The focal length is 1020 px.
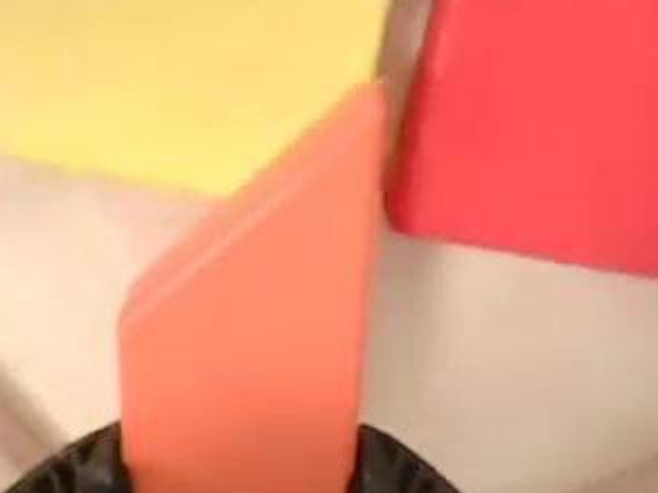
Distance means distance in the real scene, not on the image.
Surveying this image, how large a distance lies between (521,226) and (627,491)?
0.04m

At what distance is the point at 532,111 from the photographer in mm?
106

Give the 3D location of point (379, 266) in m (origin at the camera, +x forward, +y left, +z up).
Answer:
(0.122, -0.006, -0.002)

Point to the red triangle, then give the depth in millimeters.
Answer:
(652, 52), 104 millimeters

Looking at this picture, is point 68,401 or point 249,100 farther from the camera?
point 68,401

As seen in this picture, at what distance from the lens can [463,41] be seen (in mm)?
103

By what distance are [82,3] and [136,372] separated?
3.7 centimetres

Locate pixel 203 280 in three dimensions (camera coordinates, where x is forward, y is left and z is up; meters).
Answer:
(0.100, 0.012, -0.003)

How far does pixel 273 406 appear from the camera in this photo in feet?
0.35

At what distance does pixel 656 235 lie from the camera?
11.2cm

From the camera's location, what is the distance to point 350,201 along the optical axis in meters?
0.10

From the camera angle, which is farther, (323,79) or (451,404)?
(451,404)

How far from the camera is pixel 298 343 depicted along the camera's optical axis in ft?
0.34

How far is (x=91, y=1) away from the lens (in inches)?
3.90

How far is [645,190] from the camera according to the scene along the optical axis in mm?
110

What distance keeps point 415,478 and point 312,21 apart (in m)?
0.05

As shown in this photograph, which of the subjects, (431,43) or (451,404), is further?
(451,404)
